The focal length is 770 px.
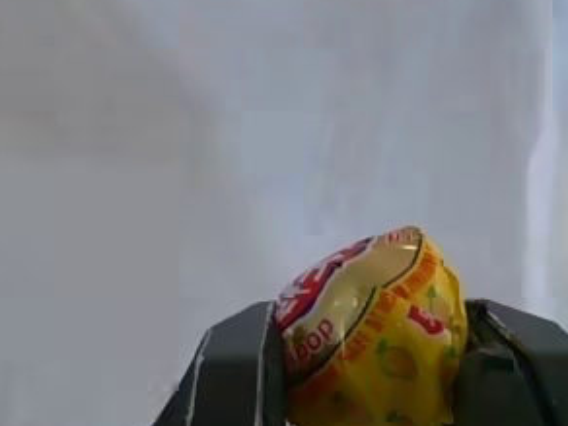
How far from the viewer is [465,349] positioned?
88mm

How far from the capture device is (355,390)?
85 millimetres

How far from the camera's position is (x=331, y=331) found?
3.44 inches

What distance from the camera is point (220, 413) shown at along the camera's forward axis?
70 mm

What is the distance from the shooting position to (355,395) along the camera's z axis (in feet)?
0.281

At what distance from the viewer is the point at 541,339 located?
0.265 ft

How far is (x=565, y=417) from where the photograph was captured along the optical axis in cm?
6.8

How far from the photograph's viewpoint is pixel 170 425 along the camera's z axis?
0.228ft

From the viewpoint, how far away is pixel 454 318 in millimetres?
88
